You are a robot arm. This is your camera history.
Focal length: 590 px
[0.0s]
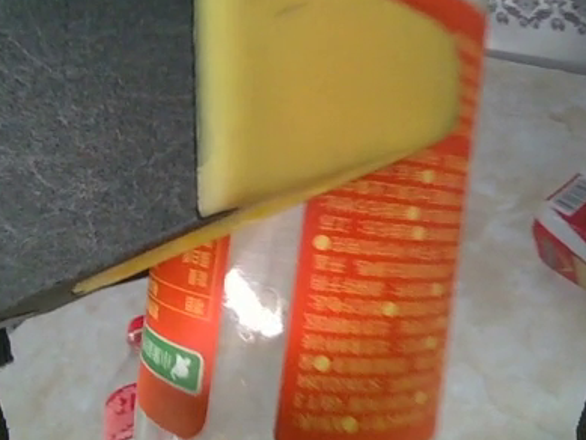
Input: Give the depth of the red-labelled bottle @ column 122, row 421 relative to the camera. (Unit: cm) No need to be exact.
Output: Approximately 43 cm.
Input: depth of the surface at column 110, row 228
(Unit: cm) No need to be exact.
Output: Depth: 7 cm.
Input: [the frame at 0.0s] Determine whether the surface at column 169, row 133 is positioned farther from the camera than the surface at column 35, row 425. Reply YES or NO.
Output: NO
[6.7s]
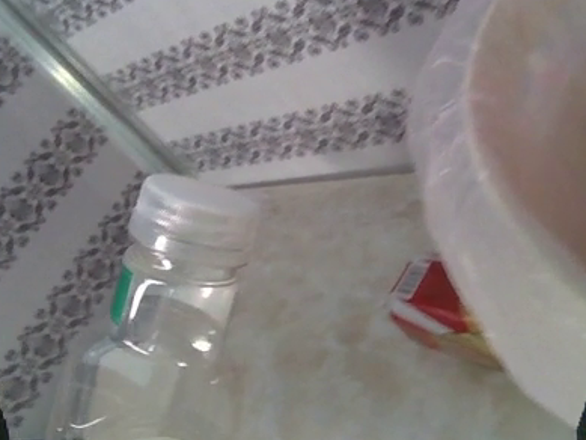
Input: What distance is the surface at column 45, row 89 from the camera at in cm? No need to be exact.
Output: 78 cm.
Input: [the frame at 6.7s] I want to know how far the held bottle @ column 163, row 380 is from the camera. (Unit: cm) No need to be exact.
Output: About 19 cm.
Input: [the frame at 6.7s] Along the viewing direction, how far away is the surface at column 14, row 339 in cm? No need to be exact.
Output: The surface at column 14, row 339 sits about 74 cm away.
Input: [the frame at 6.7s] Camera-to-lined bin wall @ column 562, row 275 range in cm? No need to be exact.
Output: About 13 cm from the camera.
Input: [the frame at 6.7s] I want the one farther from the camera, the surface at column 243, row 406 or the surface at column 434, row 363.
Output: The surface at column 243, row 406 is farther.
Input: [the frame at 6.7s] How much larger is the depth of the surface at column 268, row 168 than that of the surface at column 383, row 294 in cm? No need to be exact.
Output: Depth difference is 23 cm.
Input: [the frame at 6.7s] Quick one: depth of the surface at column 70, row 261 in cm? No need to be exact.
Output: It's about 80 cm away.
